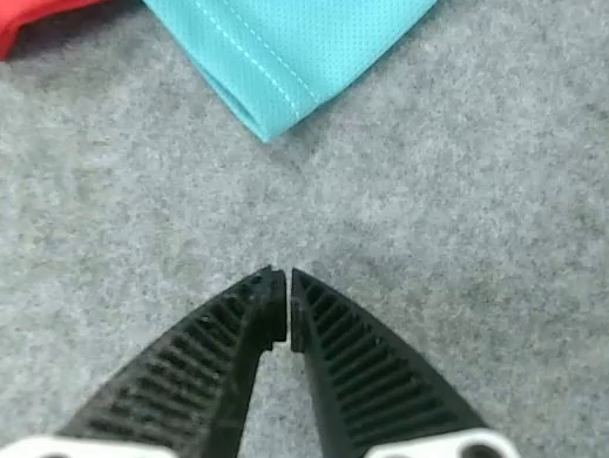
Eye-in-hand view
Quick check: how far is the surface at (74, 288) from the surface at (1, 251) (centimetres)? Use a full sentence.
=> The surface at (74, 288) and the surface at (1, 251) sit about 2.1 cm from each other.
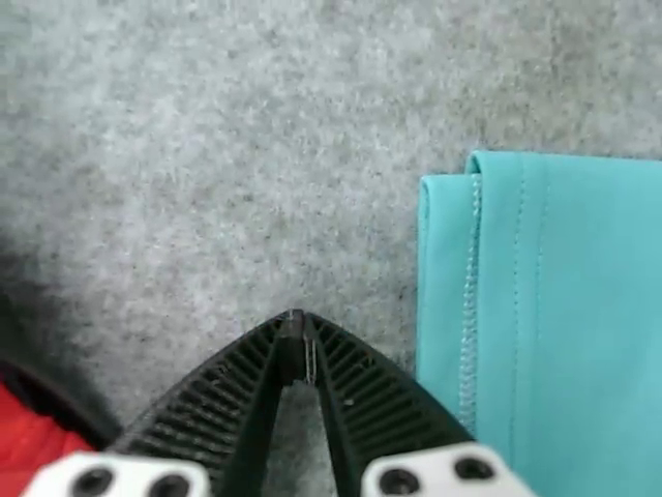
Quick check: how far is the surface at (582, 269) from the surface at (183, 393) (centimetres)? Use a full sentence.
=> The surface at (582, 269) and the surface at (183, 393) sit about 9.9 cm from each other.
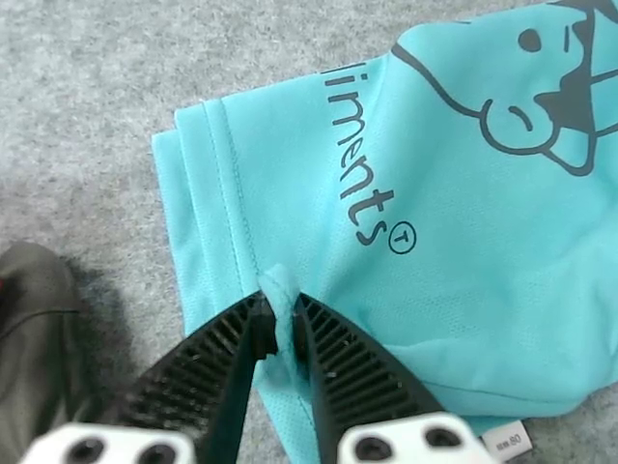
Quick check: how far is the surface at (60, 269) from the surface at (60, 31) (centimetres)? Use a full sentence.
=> The surface at (60, 269) and the surface at (60, 31) sit about 10.6 cm from each other.
